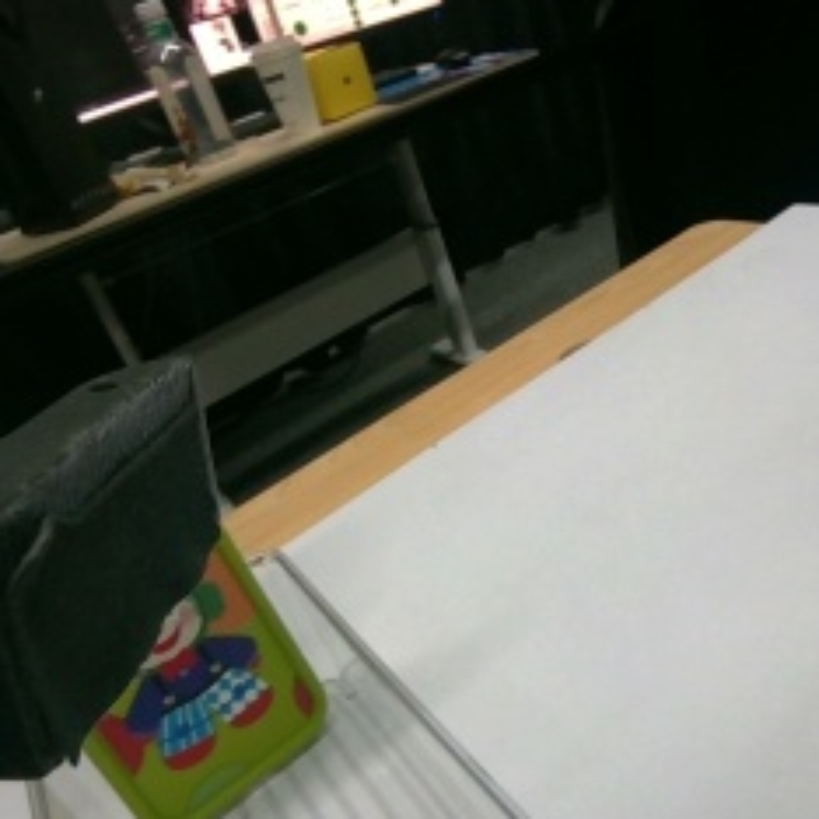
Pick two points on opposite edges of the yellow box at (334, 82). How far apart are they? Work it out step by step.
True size: about 10.2 cm
Endpoints: (312, 88), (369, 73)
Apparent size = sqrt((369 - 312)^2 + (88 - 73)^2) = 59 px
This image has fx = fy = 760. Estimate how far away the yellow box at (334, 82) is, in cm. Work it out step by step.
Depth = focal length * true size / apparent size = 760 * 10.2 / 59 = 131.4 cm
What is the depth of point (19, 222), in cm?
106.9
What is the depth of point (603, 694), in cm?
28.6
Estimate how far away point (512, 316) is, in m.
2.152
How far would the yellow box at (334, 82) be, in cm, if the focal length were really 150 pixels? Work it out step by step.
Depth = focal length * true size / apparent size = 150 * 10.2 / 59 = 25.9 cm
